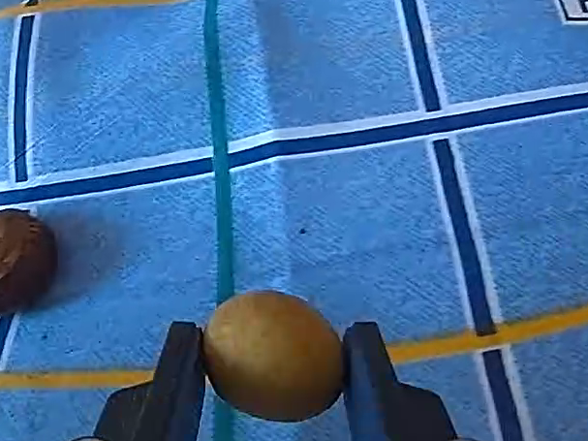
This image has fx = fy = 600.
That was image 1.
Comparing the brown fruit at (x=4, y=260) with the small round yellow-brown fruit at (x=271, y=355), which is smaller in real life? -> The small round yellow-brown fruit.
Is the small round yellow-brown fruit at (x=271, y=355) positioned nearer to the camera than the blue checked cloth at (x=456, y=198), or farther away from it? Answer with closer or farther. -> Closer.
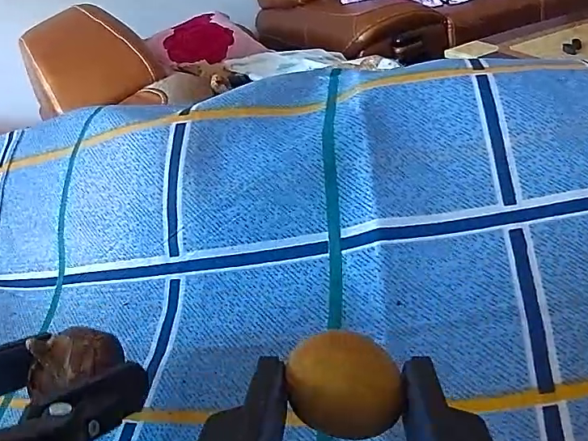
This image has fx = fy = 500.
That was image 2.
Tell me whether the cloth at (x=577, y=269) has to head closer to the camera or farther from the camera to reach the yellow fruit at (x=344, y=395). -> Closer.
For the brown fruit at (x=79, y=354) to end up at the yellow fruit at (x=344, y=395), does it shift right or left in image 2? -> Right.
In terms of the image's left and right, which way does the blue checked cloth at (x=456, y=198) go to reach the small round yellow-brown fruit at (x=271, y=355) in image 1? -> Left.
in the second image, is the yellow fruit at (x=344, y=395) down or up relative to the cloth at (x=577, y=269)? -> Down.
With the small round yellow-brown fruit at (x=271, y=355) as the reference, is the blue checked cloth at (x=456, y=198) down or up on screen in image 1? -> Up.
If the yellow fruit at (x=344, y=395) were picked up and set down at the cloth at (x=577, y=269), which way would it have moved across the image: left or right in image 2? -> Right.
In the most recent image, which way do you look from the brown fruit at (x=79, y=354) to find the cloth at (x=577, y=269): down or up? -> Up.
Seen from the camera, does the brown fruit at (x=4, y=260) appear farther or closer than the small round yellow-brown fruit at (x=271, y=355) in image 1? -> Farther.
